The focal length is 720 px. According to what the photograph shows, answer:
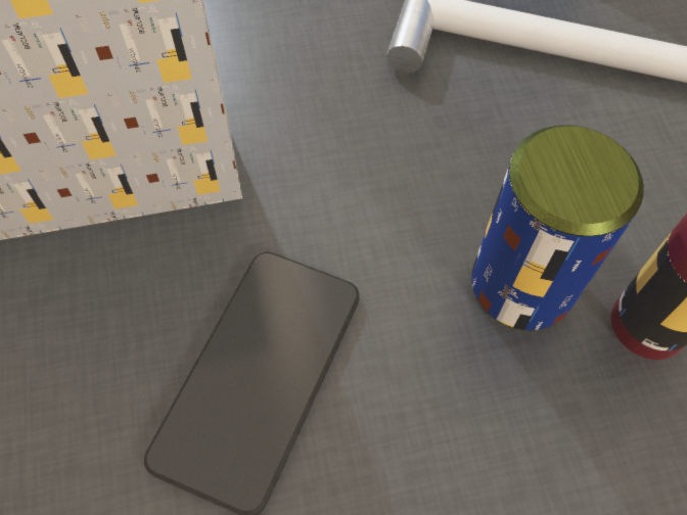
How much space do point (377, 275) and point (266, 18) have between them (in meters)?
0.24

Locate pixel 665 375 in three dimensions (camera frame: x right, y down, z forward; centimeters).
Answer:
(19.3, 7.1, 42.4)

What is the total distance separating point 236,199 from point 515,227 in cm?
20.2

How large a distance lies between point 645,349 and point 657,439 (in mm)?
52

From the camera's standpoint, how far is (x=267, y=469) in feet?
1.27

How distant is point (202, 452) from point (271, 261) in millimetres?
123

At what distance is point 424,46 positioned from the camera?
52.5 cm

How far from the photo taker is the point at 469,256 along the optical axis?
462mm

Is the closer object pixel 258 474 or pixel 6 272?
pixel 258 474

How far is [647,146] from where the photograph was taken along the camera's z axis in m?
0.51

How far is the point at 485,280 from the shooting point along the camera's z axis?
419 mm

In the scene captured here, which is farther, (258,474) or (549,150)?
(258,474)

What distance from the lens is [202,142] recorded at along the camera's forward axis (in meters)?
0.42

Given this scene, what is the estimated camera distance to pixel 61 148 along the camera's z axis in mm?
402

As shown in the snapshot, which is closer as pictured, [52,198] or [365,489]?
[365,489]

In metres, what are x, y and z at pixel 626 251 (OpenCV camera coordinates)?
(0.186, -0.004, 0.465)

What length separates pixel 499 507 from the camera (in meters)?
0.39
